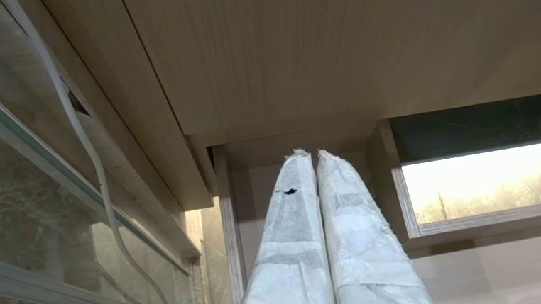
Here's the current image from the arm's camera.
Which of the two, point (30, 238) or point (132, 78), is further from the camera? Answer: point (132, 78)
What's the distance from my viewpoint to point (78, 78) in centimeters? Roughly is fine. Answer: 42
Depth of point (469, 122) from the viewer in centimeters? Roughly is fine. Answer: 88
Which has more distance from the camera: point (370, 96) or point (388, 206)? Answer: point (388, 206)
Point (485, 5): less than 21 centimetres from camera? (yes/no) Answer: No
